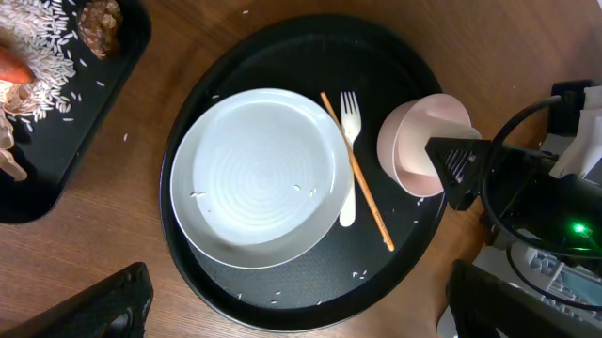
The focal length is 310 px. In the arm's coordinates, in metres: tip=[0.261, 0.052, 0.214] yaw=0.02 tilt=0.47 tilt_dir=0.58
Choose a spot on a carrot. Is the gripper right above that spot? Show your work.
Carrot: pixel (15, 71)
Spot straight below the gripper: (210, 157)
Offset right in the image ≈ -0.135 m
Offset up in the image ≈ 0.074 m
Image right, in the arm's axes = (cos(yaw), sin(yaw)) = (cos(0.02), sin(0.02)) = (1.000, 0.020)
Image up, in the arm's axes = (-sin(yaw), cos(yaw)) = (-0.020, 1.000)
Move = offset right × image right + offset up × image up = -0.135 × (1.000, 0.020) + 0.074 × (-0.020, 1.000) = (-0.136, 0.071) m
New position = tip + move = (0.261, 0.052) + (-0.136, 0.071) = (0.125, 0.123) m
Length of the move = √((-0.136)² + 0.071²) = 0.153 m
Lined up (within 0.02 m)? 0.153 ≥ 0.02, so no
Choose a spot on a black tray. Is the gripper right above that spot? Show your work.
Black tray: pixel (331, 53)
Spot straight below the gripper: (210, 157)
Offset right in the image ≈ 0.129 m
Offset up in the image ≈ 0.105 m
Image right, in the arm's axes = (cos(yaw), sin(yaw)) = (cos(0.02), sin(0.02)) = (1.000, 0.020)
Image up, in the arm's axes = (-sin(yaw), cos(yaw)) = (-0.020, 1.000)
Move = offset right × image right + offset up × image up = 0.129 × (1.000, 0.020) + 0.105 × (-0.020, 1.000) = (0.127, 0.108) m
New position = tip + move = (0.261, 0.052) + (0.127, 0.108) = (0.388, 0.160) m
Length of the move = √(0.127² + 0.108²) = 0.167 m
Lined up (within 0.02 m)? 0.167 ≥ 0.02, so no
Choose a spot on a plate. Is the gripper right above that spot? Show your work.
Plate: pixel (261, 174)
Spot straight below the gripper: (210, 157)
Offset right in the image ≈ 0.052 m
Offset up in the image ≈ -0.021 m
Image right, in the arm's axes = (cos(yaw), sin(yaw)) = (cos(0.02), sin(0.02)) = (1.000, 0.020)
Image up, in the arm's axes = (-sin(yaw), cos(yaw)) = (-0.020, 1.000)
Move = offset right × image right + offset up × image up = 0.052 × (1.000, 0.020) + (-0.021) × (-0.020, 1.000) = (0.052, -0.020) m
New position = tip + move = (0.261, 0.052) + (0.052, -0.020) = (0.313, 0.032) m
Length of the move = √(0.052² + (-0.020)²) = 0.056 m
Lined up (within 0.02 m)? 0.056 ≥ 0.02, so no
